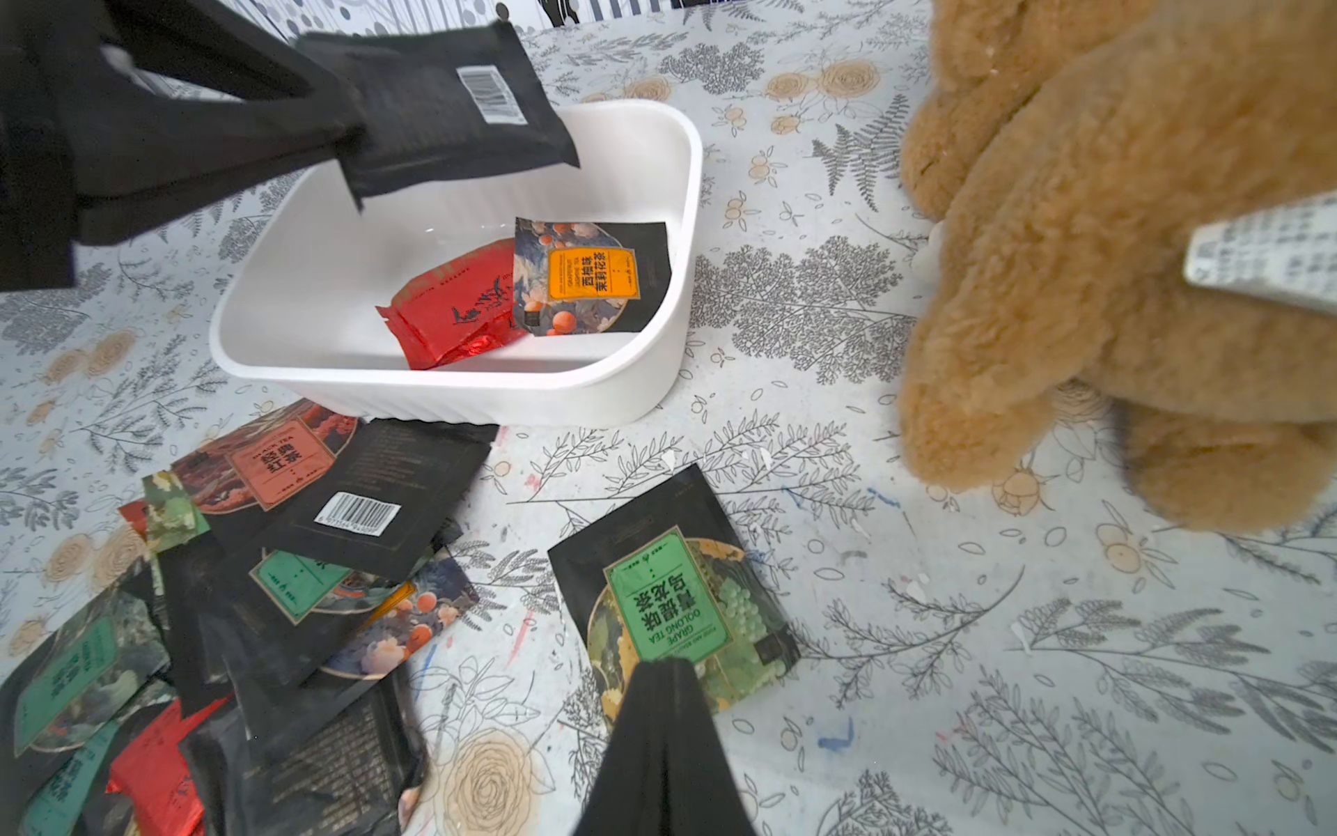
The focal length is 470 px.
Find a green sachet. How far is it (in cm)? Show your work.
Pixel: (673, 593)
Opposite edges: (589, 656), (750, 562)
Size in the image = sqrt((750 - 589)^2 + (656 - 562)^2) = 186 px
Actual size: about 7.6 cm
Depth = focal length * actual size / size in the image = 470 * 7.6 / 186 = 19.2 cm
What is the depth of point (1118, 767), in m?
0.151
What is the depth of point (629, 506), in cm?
22.0
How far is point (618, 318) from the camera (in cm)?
25.4
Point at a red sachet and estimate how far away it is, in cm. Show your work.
Pixel: (449, 311)
Opposite edges: (397, 339), (513, 287)
Size in the image = sqrt((513 - 397)^2 + (339 - 287)^2) = 127 px
Actual size: about 6.7 cm
Depth = focal length * actual size / size in the image = 470 * 6.7 / 127 = 24.8 cm
